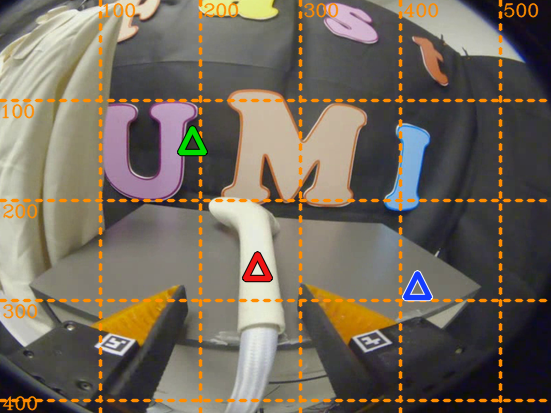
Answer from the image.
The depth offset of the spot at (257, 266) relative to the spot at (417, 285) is -5 centimetres.
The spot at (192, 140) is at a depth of 49 centimetres.
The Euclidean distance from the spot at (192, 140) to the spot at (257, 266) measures 43 centimetres.
